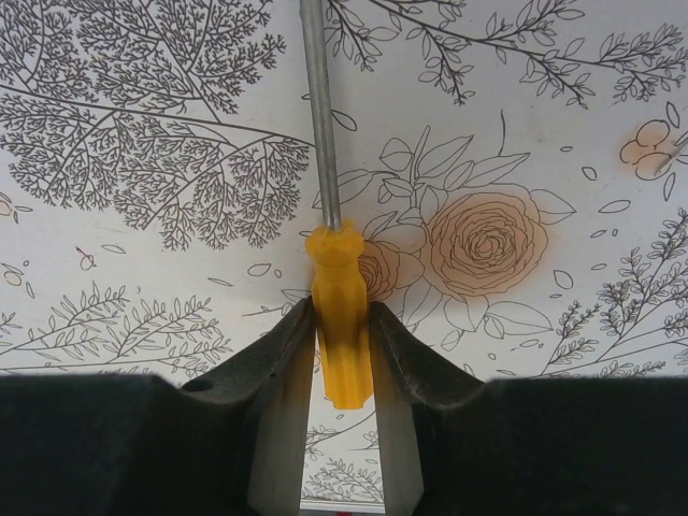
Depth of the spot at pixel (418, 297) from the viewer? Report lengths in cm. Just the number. 14.6
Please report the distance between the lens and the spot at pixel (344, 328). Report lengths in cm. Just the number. 13.8
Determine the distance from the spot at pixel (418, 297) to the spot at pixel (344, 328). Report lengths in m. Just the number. 0.028
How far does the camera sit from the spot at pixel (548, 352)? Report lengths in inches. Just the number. 6.2
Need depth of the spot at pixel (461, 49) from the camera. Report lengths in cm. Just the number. 10.6
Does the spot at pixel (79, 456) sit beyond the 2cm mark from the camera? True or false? True
